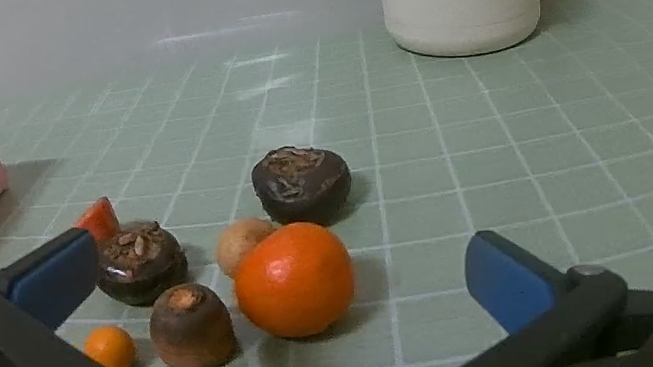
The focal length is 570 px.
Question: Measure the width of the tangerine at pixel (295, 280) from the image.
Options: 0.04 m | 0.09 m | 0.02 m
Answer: 0.04 m

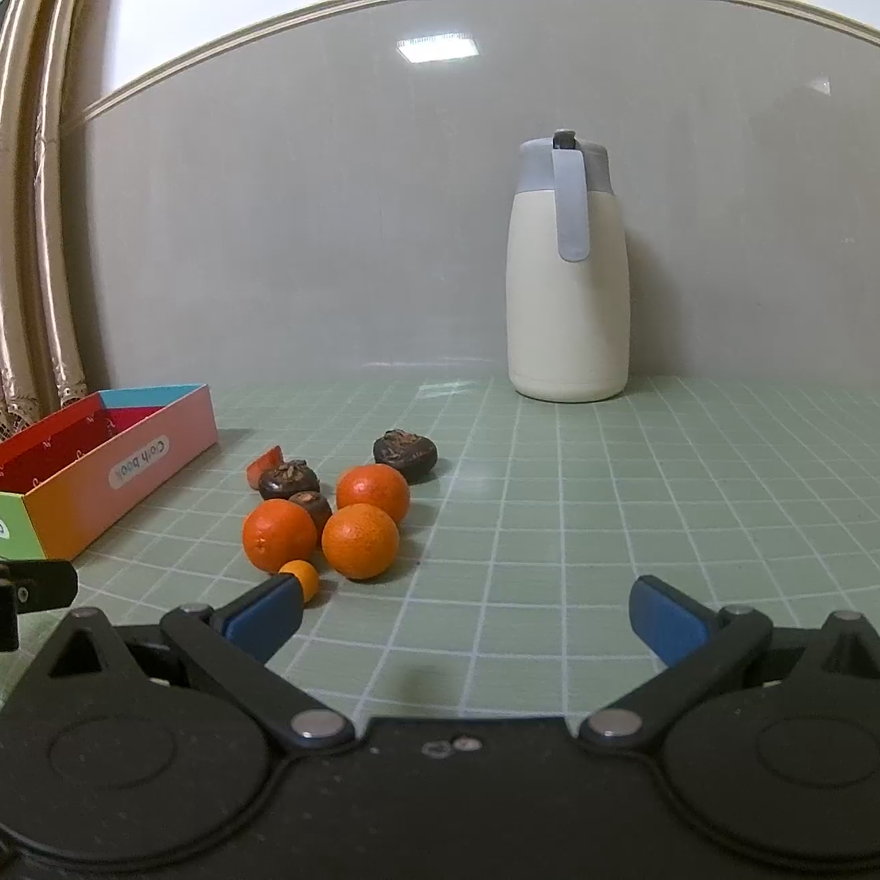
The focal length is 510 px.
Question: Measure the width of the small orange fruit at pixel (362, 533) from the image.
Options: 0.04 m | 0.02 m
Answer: 0.04 m

